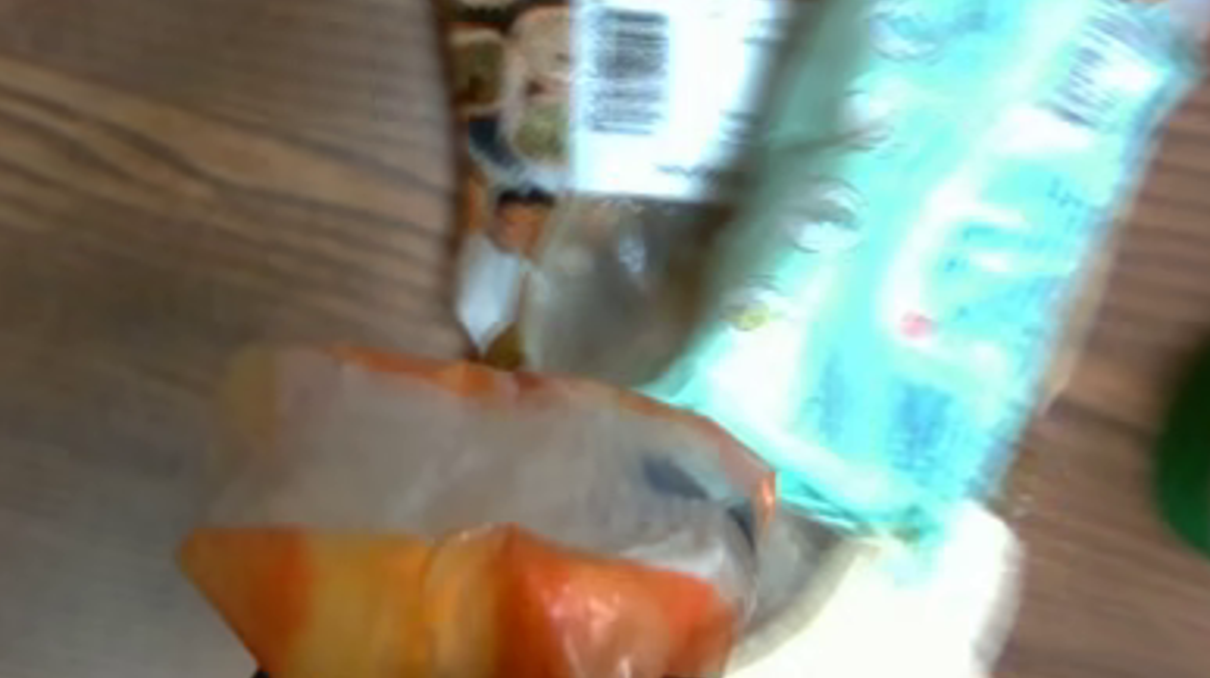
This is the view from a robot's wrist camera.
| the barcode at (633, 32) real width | 1.4 cm |
